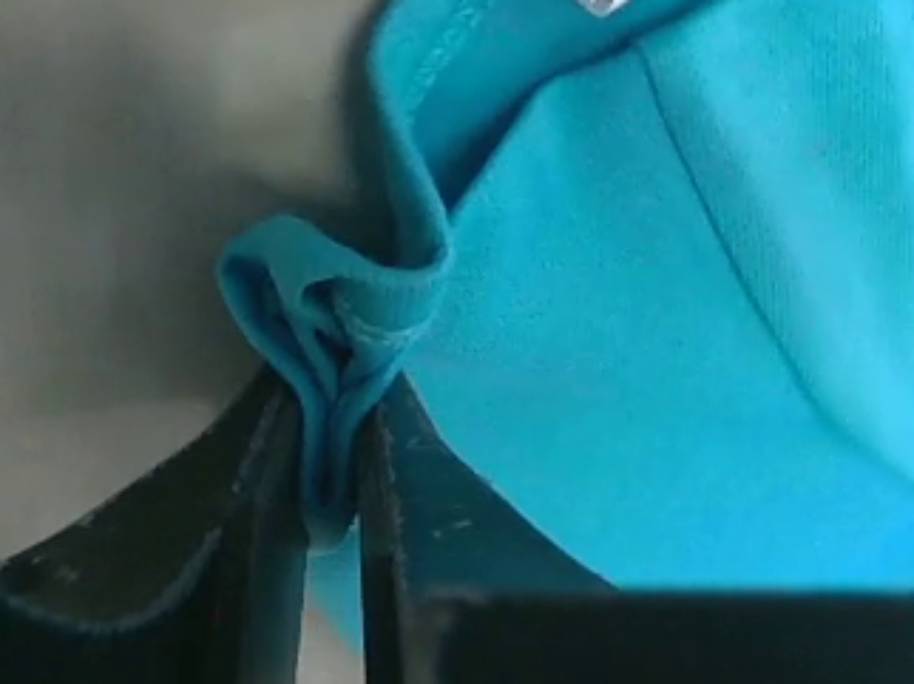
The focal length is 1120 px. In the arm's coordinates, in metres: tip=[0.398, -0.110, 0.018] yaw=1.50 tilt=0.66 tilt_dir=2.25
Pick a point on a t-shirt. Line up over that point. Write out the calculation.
T-shirt: pixel (847, 262)
Spot straight below the gripper: (327, 366)
Offset right in the image ≈ 0.083 m
Offset up in the image ≈ 0.003 m
Image right, in the arm's axes = (cos(yaw), sin(yaw)) = (cos(1.50), sin(1.50)) = (0.071, 0.997)
Image up, in the arm's axes = (-sin(yaw), cos(yaw)) = (-0.997, 0.071)
Move = offset right × image right + offset up × image up = 0.083 × (0.071, 0.997) + 0.003 × (-0.997, 0.071) = (0.003, 0.083) m
New position = tip + move = (0.398, -0.110) + (0.003, 0.083) = (0.401, -0.027) m
Length of the move = √(0.003² + 0.083²) = 0.083 m
Already lined up (within 0.02 m)? 0.083 ≥ 0.02, so no
